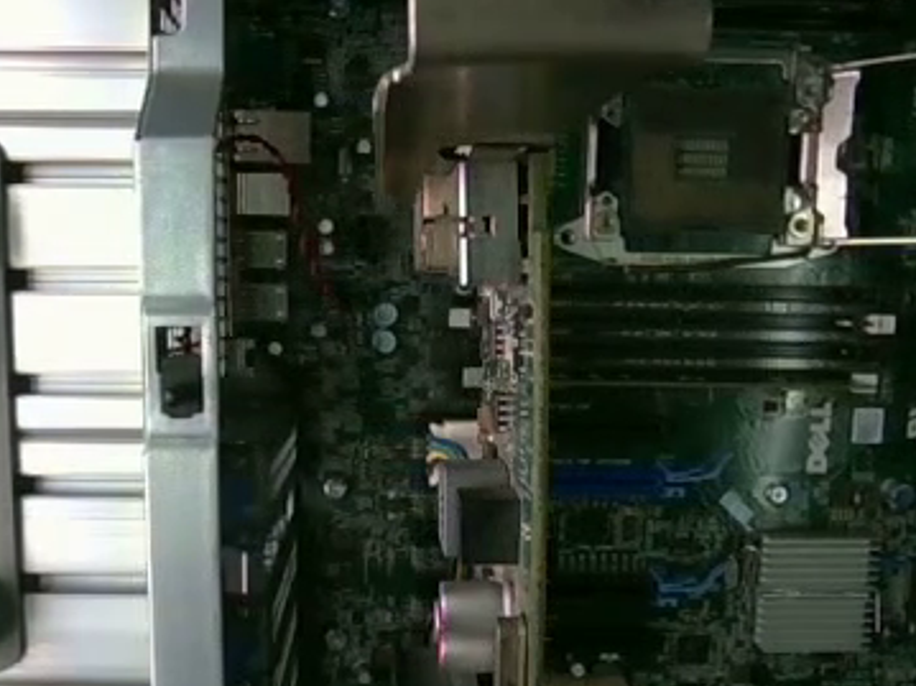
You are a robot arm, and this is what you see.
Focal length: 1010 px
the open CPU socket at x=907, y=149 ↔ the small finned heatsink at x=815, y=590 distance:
16.4cm.
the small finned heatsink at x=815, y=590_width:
4.3cm.
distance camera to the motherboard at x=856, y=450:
37.4cm.
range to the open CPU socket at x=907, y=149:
35.7cm.
